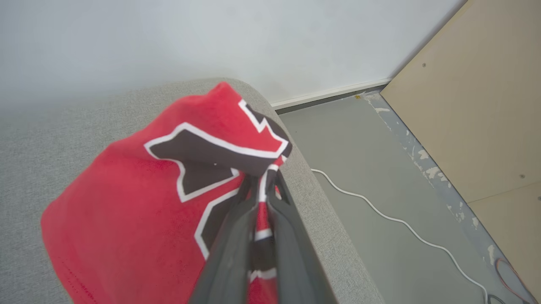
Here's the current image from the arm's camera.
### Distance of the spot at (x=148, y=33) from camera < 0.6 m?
Yes

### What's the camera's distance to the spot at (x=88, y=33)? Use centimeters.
Roughly 30.2 cm

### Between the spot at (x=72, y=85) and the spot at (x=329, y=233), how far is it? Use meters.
Roughly 0.489 m

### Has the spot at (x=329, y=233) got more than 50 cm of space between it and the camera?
No

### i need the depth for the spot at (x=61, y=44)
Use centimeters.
Roughly 29.6 cm

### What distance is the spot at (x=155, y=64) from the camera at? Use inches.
Roughly 15.4 in

